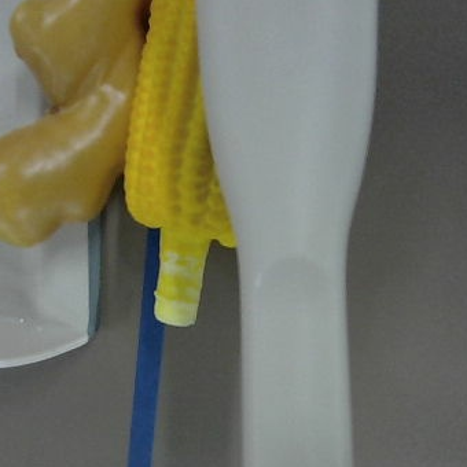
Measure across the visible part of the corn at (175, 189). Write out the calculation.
True span: about 9.7 cm
Edges: (149, 18), (195, 318)
Span in pixels = sqrt((195 - 149)^2 + (318 - 18)^2) = 304 px
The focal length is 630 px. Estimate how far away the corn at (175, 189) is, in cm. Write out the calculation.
Depth = focal length * true span / span in pixels = 630 * 9.7 / 304 = 20.1 cm
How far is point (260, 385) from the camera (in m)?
0.134
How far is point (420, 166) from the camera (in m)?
0.223
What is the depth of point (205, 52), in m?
0.137
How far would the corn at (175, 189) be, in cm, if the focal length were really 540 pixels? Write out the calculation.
Depth = focal length * true span / span in pixels = 540 * 9.7 / 304 = 17.2 cm
